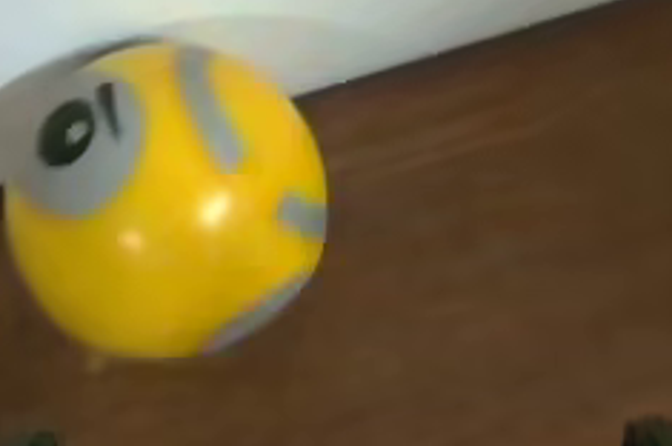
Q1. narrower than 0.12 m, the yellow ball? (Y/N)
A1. Y.

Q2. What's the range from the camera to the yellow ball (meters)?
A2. 0.151 m.

